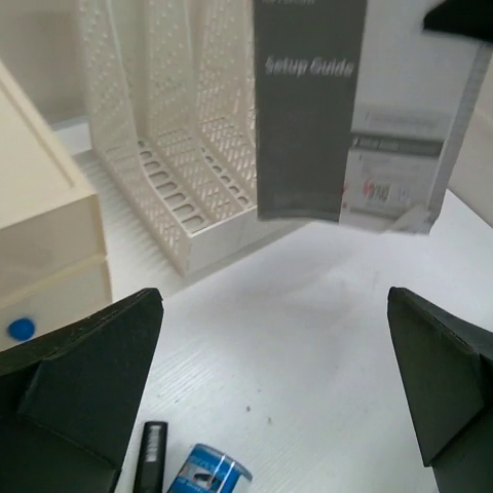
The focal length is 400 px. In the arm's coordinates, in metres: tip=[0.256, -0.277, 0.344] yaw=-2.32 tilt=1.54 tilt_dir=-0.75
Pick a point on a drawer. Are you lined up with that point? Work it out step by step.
Drawer: at (71, 295)
Going straight down, the gripper lands at: (199, 450)
Error right in the picture: about -0.127 m
Error up in the picture: about 0.097 m
Picture right, in the arm's axes = (cos(yaw), sin(yaw)) = (cos(-2.32), sin(-2.32)) = (-0.681, -0.732)
Picture up, in the arm's axes = (-sin(yaw), cos(yaw)) = (0.732, -0.681)
Move = error right * picture right + error up * picture up = -0.127 * (-0.681, -0.732) + 0.097 * (0.732, -0.681) = (0.157, 0.027) m
New position = tip + move = (0.256, -0.277) + (0.157, 0.027) = (0.413, -0.250) m
Distance to move = sqrt(0.157^2 + 0.027^2) = 0.159 m
Lined up (within 0.02 m)? 0.159 >= 0.02, so no
